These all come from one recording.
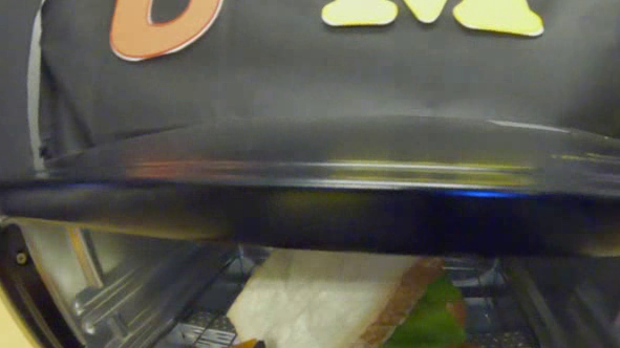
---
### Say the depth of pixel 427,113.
That's 18.5 inches.

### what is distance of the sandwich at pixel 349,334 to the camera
The sandwich at pixel 349,334 sits about 4.2 inches away.

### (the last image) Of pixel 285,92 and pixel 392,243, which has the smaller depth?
The nearer one is pixel 392,243.

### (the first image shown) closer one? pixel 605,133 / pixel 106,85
It's pixel 605,133.

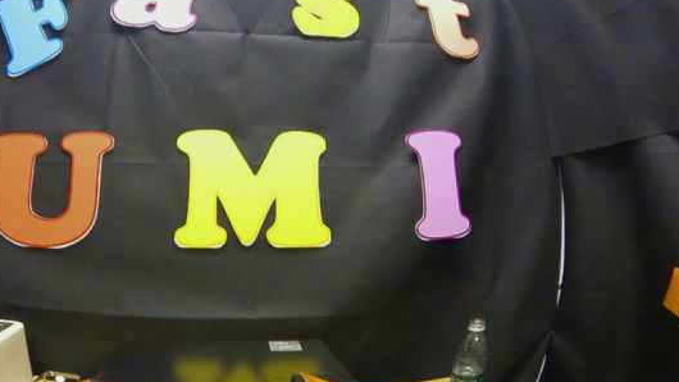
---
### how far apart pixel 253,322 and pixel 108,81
About 28.1 inches.

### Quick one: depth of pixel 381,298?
Its depth is about 37.2 inches.

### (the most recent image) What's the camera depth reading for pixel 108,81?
Roughly 31.9 inches.

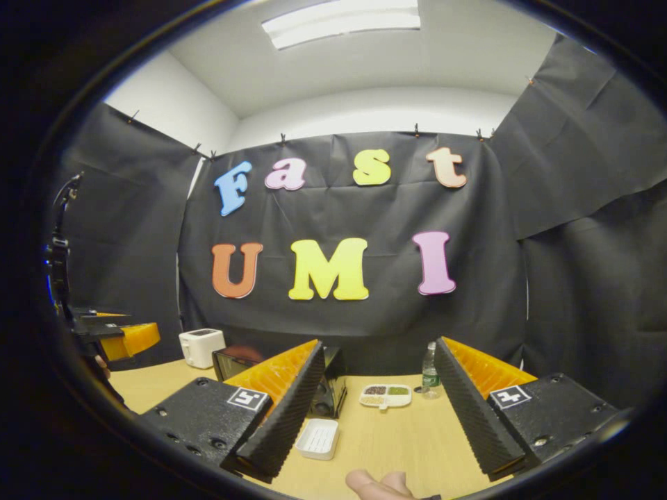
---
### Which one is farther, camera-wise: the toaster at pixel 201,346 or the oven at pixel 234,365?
That's the toaster.

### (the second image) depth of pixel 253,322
Estimated at 32.5 inches.

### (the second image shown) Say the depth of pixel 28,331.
The depth is 25.3 inches.

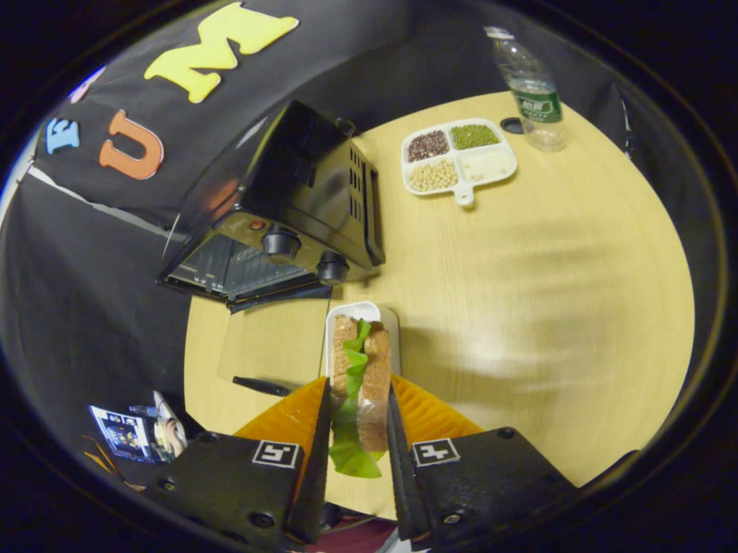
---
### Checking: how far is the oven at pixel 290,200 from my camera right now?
I'd say 7.6 inches.

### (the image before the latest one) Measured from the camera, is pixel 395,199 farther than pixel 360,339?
yep

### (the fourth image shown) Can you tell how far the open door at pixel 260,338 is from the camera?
Around 15.6 inches.

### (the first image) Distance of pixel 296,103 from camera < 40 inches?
yep

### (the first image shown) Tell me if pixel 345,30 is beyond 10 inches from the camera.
yep

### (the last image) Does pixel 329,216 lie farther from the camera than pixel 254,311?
nope

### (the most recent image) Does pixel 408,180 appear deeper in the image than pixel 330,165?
yep

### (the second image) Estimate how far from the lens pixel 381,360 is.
Maybe 36.8 inches.

